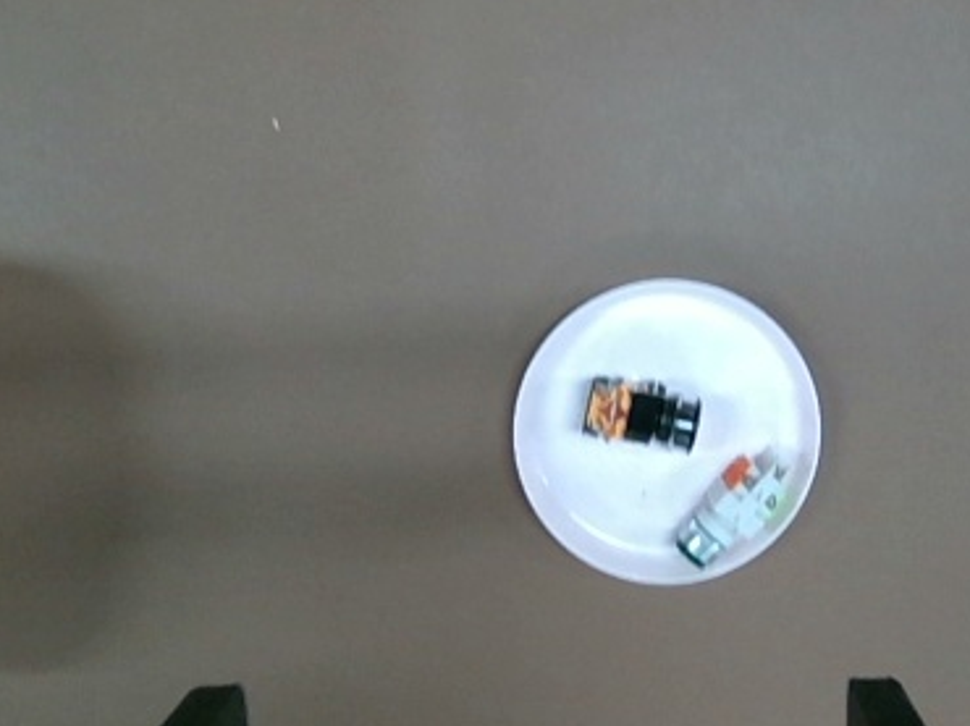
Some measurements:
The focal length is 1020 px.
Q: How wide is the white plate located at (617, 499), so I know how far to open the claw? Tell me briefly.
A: Approximately 18.4 cm.
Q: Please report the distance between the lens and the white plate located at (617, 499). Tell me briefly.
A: Looks like 62.7 cm.
